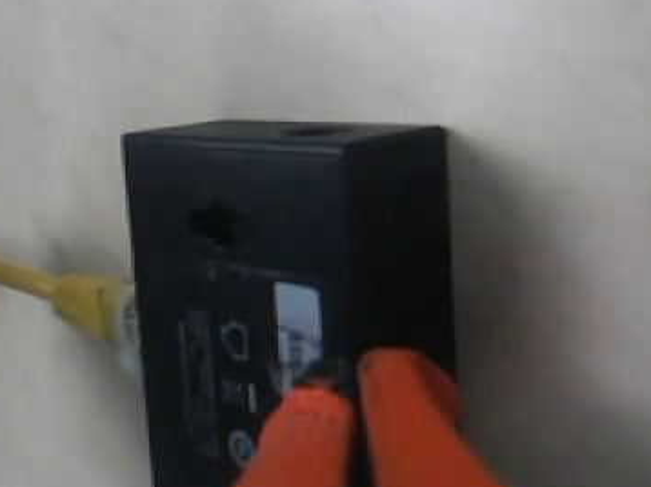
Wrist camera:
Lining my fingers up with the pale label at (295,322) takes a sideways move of 0.9 cm left.
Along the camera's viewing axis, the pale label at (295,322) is 11.8 cm out.
